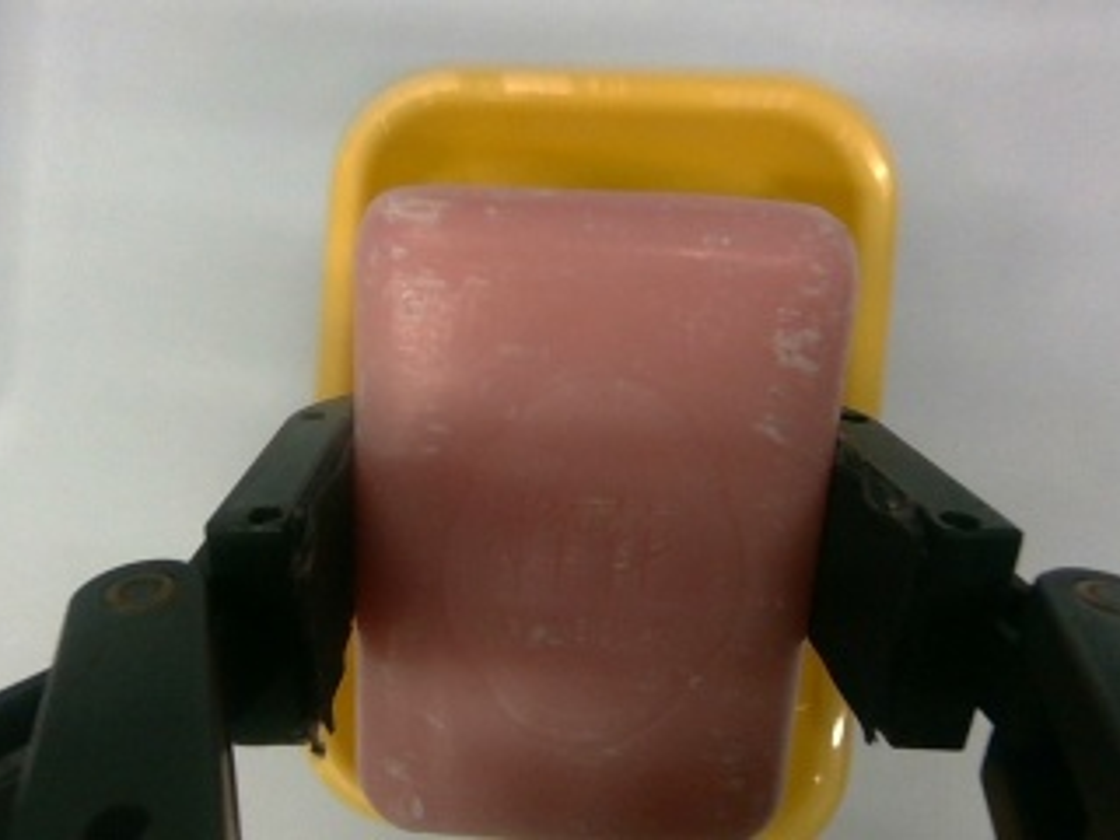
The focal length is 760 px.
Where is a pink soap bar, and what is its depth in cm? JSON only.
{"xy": [603, 330], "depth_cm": 7.7}
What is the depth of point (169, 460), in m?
0.172
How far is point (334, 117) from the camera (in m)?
0.166
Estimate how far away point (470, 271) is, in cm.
7.6
